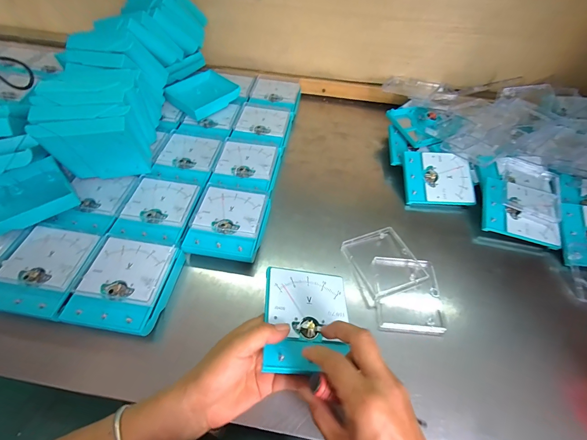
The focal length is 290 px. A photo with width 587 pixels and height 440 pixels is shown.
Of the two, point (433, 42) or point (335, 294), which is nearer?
point (335, 294)

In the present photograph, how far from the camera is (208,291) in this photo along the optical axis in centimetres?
38.4

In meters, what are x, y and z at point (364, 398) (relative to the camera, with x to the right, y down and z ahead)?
(0.052, 0.132, 0.211)

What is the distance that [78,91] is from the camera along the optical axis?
0.383 meters

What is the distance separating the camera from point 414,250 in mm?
429

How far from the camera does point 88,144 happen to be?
0.370 meters

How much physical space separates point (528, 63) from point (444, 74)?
0.155 metres

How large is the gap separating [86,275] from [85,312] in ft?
0.152

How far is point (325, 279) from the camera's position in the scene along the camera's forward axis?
0.352m

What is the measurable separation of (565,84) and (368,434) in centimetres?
77.7

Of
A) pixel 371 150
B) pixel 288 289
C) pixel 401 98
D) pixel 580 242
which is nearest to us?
pixel 288 289

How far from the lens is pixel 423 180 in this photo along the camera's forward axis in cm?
48.8

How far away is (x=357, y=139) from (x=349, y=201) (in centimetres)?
17.0

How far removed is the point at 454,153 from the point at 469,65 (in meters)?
0.252

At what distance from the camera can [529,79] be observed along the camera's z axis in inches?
23.70

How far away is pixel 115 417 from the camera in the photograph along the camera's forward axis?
0.836 ft

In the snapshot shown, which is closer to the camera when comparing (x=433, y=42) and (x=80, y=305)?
(x=80, y=305)

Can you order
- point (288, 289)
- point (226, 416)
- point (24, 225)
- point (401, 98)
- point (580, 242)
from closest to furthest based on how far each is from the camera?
point (226, 416), point (288, 289), point (24, 225), point (580, 242), point (401, 98)

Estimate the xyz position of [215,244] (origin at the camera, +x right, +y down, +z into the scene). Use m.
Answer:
(-0.108, 0.034, 0.394)

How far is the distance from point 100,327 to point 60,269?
97mm

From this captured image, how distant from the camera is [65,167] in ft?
1.424

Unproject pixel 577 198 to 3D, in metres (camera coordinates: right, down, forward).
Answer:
(0.467, -0.035, 0.468)
